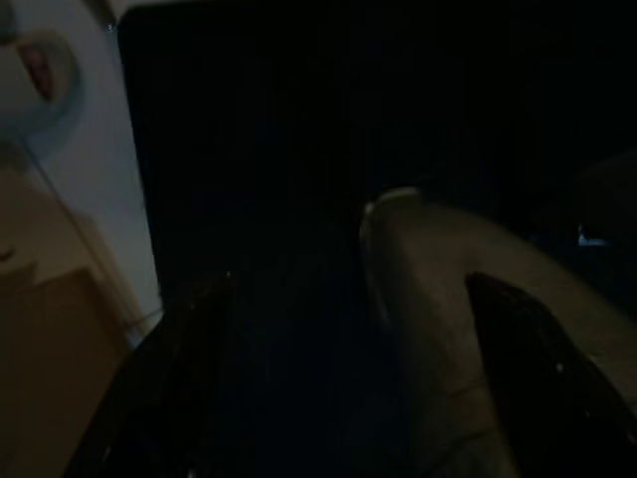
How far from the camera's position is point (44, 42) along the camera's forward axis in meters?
0.555

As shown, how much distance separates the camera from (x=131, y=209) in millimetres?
610

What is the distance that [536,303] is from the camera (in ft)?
0.284

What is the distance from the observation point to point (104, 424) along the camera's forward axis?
0.063 meters

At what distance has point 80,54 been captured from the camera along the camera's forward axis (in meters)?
0.572

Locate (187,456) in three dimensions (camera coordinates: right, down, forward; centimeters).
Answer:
(-2.6, 4.3, 7.7)

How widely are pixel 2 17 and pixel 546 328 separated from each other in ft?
2.485

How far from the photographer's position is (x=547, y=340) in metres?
0.076

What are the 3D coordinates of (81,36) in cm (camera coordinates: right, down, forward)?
(-34.7, -29.4, 56.8)

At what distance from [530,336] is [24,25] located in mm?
746

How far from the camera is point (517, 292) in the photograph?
0.092 m

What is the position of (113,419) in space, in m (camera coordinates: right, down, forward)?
(-0.033, 0.029, 0.063)

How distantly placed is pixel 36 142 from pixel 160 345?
2.191ft

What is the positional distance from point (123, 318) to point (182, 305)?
0.630 metres

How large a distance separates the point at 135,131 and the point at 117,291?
0.824 ft

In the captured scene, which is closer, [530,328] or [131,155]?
[530,328]

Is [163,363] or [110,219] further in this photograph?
[110,219]

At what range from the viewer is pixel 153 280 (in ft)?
2.067

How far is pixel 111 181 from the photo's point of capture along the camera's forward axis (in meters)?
0.602

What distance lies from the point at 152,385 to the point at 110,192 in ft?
2.033
